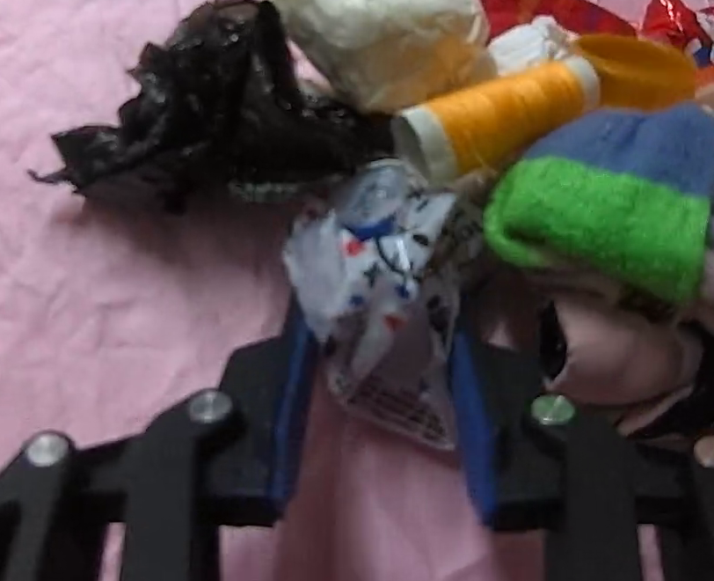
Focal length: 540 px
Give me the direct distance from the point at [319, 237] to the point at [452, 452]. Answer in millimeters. 62mm
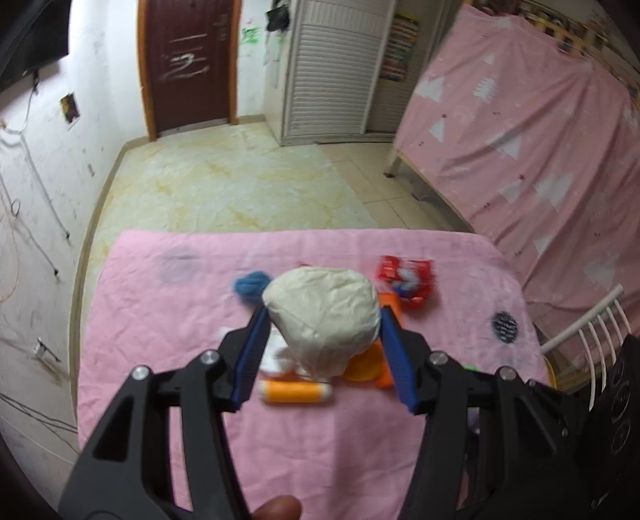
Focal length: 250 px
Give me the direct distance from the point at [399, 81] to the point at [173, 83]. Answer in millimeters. 2014mm
